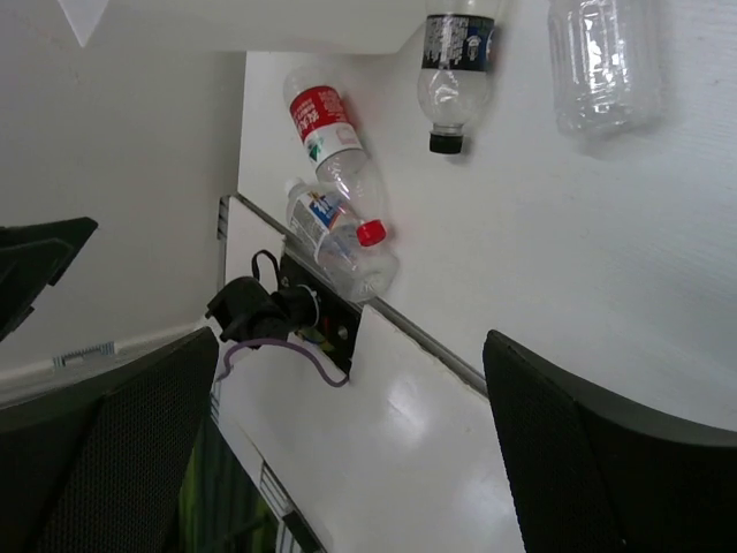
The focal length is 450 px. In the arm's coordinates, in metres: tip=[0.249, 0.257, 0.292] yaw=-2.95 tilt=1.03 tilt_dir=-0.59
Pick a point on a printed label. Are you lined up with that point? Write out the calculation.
Printed label: at (456, 39)
Spot straight below the gripper: (653, 249)
Error right in the image ≈ -0.145 m
Error up in the image ≈ 0.156 m
Image right, in the arm's axes = (cos(yaw), sin(yaw)) = (cos(-2.95), sin(-2.95)) = (-0.982, -0.190)
Image up, in the arm's axes = (-sin(yaw), cos(yaw)) = (0.190, -0.982)
Move = error right * image right + error up * image up = -0.145 * (-0.982, -0.190) + 0.156 * (0.190, -0.982) = (0.172, -0.126) m
New position = tip + move = (0.249, 0.257) + (0.172, -0.126) = (0.421, 0.131) m
Distance to move = sqrt(0.172^2 + (-0.126)^2) = 0.213 m
Lined up (within 0.02 m)? 0.213 >= 0.02, so no
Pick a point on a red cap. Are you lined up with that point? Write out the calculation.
Red cap: at (372, 233)
Spot straight below the gripper: (653, 249)
Error right in the image ≈ -0.265 m
Error up in the image ≈ -0.013 m (as if seen from straight overhead; perspective puts the point's pixel above the landing spot)
Image right, in the arm's axes = (cos(yaw), sin(yaw)) = (cos(-2.95), sin(-2.95)) = (-0.982, -0.190)
Image up, in the arm's axes = (-sin(yaw), cos(yaw)) = (0.190, -0.982)
Move = error right * image right + error up * image up = -0.265 * (-0.982, -0.190) + (-0.013) * (0.190, -0.982) = (0.258, 0.063) m
New position = tip + move = (0.249, 0.257) + (0.258, 0.063) = (0.507, 0.320) m
Distance to move = sqrt(0.258^2 + 0.063^2) = 0.266 m
Lined up (within 0.02 m)? 0.266 >= 0.02, so no
